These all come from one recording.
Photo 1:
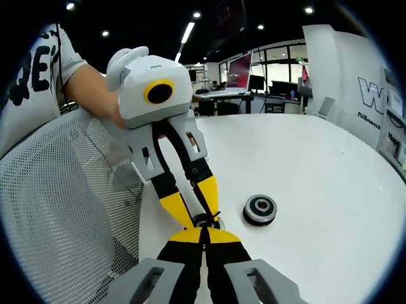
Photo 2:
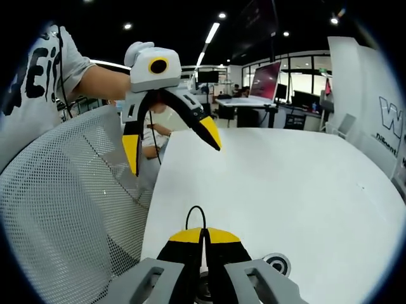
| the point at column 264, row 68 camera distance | 0.578m |
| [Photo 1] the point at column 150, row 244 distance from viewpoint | 0.130m |
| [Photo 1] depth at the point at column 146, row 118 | 0.117m |
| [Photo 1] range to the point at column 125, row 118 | 0.100m |
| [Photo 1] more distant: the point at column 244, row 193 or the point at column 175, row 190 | the point at column 244, row 193 |
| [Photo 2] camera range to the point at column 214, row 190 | 0.236m |
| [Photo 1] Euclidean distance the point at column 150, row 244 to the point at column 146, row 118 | 0.144m |
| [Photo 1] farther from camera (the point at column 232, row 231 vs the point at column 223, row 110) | the point at column 223, row 110 |
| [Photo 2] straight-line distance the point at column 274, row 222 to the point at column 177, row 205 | 0.157m |
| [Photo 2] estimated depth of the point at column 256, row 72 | 0.684m |
